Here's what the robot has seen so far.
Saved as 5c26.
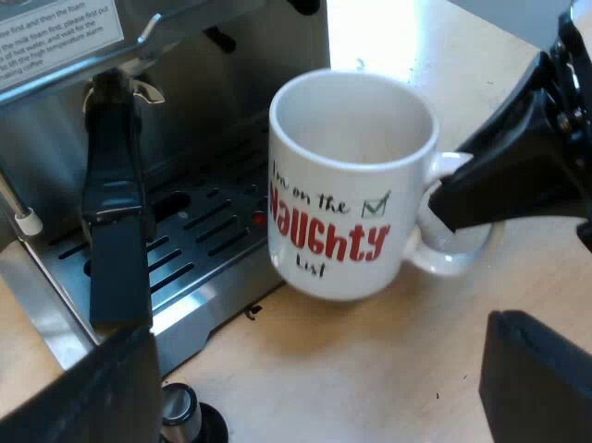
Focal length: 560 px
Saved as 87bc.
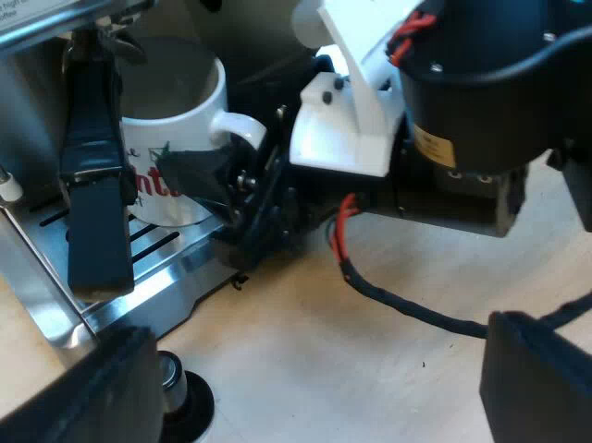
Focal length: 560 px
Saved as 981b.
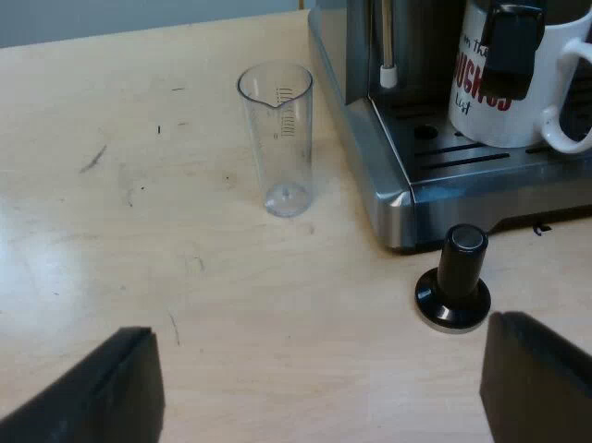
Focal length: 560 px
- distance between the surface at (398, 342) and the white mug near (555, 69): 8.0 inches
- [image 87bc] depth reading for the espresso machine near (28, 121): 13.4 inches
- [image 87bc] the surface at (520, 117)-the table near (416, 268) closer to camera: The surface at (520, 117)
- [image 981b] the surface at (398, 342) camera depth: 14.6 inches
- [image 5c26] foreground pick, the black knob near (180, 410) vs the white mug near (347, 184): The white mug
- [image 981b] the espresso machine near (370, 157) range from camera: 16.6 inches
